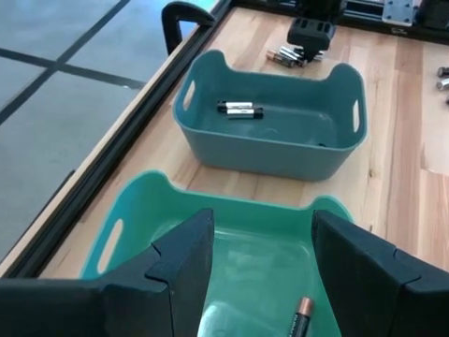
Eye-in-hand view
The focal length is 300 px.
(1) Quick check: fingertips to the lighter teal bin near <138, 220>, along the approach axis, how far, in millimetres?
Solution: 162
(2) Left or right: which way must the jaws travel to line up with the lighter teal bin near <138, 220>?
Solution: left
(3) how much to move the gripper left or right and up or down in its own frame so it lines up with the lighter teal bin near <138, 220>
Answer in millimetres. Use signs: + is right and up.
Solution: (-107, -89)
